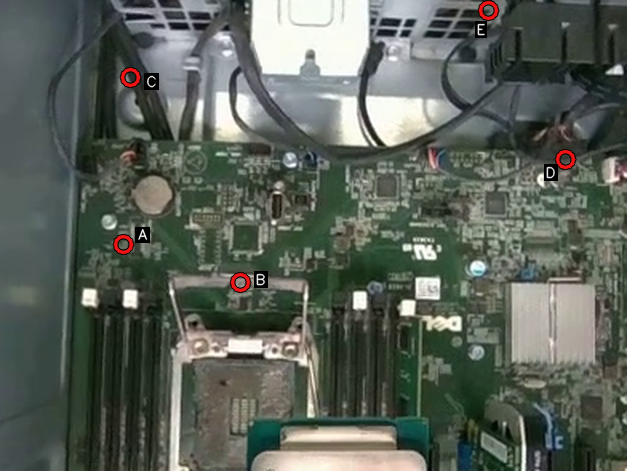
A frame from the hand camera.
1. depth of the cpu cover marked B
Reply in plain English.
Close to 33.2 centimetres.
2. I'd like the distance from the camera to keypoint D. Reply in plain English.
The camera is 33.9 centimetres from keypoint D.
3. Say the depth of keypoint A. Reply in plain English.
Depth: 33.2 centimetres.
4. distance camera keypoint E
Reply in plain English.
The depth is 31.7 centimetres.
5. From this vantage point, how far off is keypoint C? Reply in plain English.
Approximately 34.8 centimetres.
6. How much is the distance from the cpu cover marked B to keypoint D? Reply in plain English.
Roughly 18.3 centimetres.
